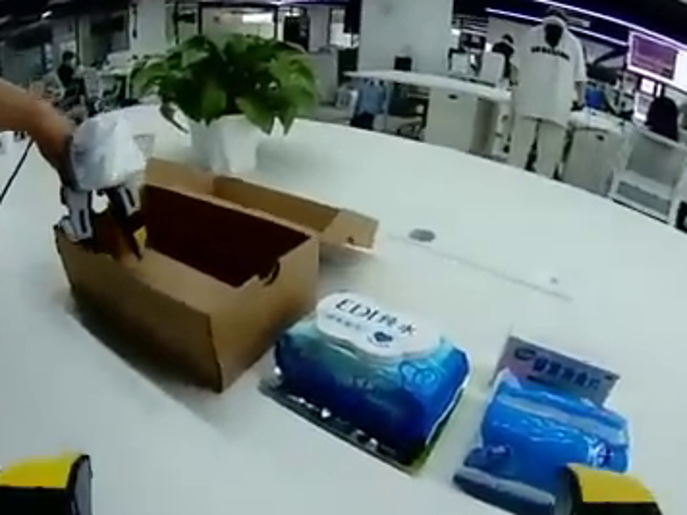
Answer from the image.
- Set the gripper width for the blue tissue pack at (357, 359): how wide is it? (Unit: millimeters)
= 100
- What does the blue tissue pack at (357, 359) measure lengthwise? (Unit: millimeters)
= 144
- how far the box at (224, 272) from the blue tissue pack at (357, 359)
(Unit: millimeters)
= 249
